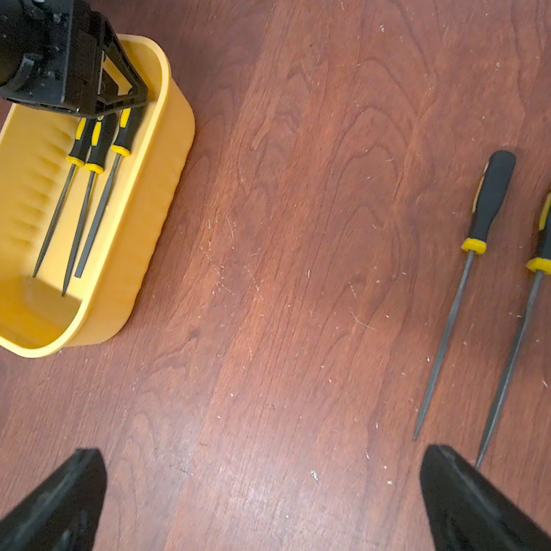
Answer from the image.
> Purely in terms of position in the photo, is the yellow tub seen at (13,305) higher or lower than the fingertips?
Higher.
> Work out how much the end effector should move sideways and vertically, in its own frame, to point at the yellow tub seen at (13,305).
23.2 centimeters to the left, then 8.9 centimeters down.
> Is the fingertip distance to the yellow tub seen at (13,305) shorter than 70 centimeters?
Yes.
